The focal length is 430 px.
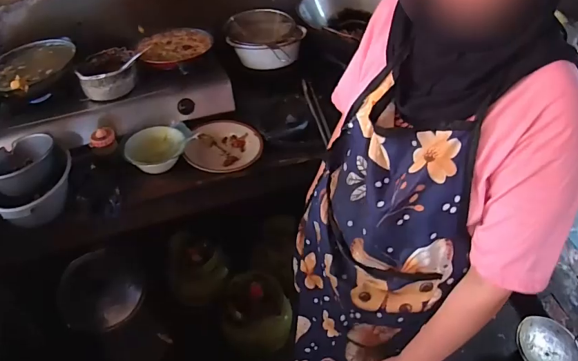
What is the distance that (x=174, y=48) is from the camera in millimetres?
1243

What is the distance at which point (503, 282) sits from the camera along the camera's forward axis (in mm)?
520

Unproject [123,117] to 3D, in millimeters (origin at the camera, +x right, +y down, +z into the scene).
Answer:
(-456, -188, 1122)

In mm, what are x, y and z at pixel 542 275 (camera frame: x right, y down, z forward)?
(351, 116, 499)

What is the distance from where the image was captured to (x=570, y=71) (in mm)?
419

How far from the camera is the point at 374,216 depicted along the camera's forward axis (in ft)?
1.898

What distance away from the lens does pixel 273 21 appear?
56.43 inches

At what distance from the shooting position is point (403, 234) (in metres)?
0.588

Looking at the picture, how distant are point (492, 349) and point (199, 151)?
1371 millimetres

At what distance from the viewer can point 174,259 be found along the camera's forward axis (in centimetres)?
153.0

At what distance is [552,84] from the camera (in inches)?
16.48

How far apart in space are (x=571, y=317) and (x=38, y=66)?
239.2 cm

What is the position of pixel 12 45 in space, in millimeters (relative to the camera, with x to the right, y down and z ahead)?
(-942, -515, 1210)

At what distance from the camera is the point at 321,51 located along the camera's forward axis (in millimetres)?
1441
